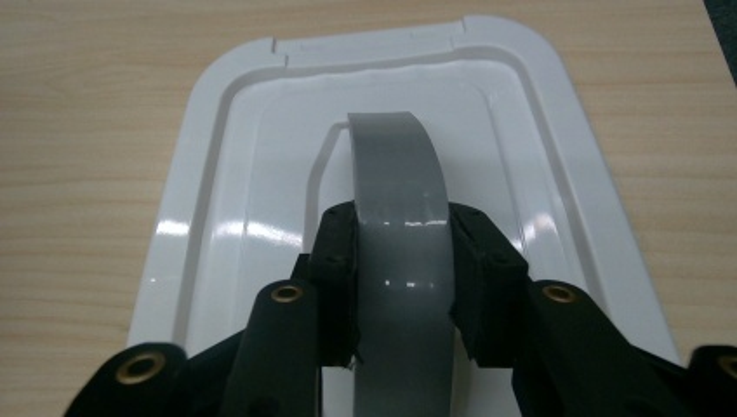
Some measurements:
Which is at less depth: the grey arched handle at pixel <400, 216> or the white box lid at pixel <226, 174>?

The grey arched handle

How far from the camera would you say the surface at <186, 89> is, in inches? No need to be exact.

8 in

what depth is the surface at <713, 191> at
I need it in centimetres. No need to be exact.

14 cm

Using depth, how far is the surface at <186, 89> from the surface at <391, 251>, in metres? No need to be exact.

0.16 m

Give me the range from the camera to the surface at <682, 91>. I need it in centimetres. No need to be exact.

16 cm

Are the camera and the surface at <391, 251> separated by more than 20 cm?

Nope

